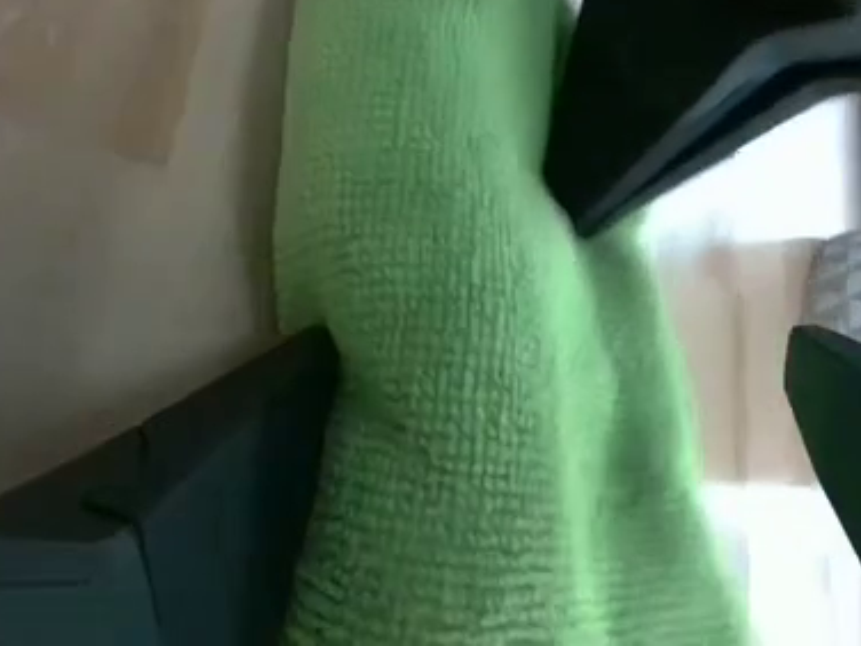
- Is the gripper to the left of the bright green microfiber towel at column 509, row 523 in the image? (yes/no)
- no
